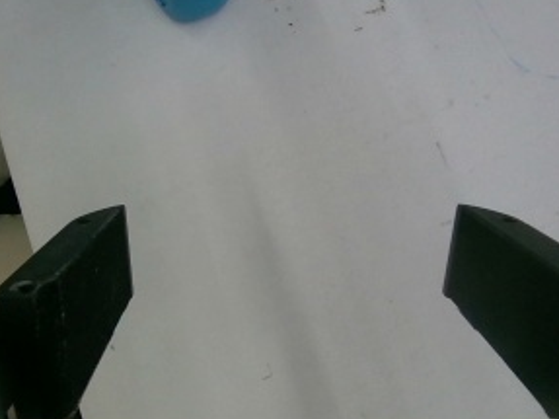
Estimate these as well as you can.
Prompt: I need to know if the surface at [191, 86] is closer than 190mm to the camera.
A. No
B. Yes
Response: A

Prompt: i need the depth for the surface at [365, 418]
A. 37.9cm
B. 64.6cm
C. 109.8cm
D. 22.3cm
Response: D

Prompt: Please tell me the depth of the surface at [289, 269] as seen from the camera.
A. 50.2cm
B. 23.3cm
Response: B

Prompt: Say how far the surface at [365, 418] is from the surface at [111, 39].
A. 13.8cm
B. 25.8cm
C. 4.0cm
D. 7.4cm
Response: B

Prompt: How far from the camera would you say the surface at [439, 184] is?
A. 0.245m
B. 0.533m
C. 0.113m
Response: A

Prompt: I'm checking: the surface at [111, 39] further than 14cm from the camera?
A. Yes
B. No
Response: A

